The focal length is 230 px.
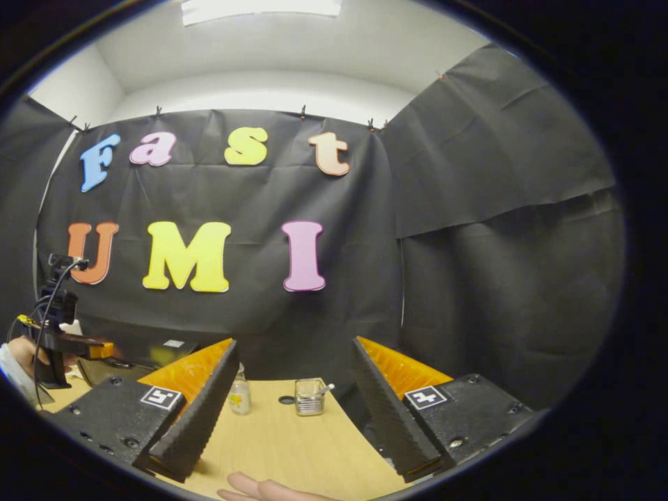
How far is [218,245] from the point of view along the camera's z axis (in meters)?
0.787

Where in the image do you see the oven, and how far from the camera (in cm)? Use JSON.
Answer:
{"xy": [151, 356], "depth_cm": 35.3}

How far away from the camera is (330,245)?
931 millimetres

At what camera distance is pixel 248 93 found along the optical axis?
1056 millimetres

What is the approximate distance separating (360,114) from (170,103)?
4.011ft

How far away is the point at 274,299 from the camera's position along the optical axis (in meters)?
0.814

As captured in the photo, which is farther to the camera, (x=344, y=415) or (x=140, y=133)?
(x=140, y=133)

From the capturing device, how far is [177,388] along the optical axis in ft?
0.204

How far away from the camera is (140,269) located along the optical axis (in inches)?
25.02

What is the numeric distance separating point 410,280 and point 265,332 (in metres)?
0.642

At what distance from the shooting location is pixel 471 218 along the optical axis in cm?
64.8

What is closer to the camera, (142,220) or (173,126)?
(142,220)

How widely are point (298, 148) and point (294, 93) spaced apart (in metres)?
0.667

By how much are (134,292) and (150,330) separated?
189 millimetres

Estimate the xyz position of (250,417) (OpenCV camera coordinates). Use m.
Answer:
(-0.194, 0.511, 0.407)

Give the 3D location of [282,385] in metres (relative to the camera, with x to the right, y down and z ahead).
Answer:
(-0.155, 0.529, 0.630)

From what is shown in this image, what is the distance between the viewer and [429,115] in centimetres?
78.2

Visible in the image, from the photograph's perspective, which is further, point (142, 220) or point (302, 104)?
point (302, 104)
